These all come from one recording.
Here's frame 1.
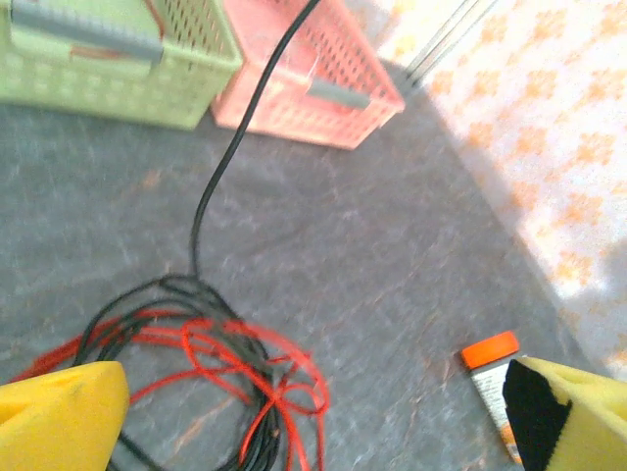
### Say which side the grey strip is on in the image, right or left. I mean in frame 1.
Left.

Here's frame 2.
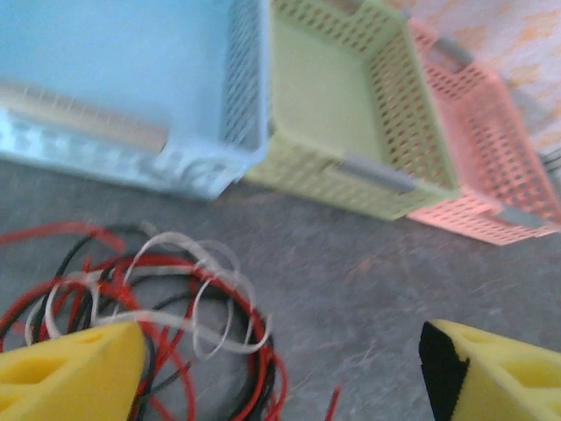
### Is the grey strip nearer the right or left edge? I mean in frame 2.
Right.

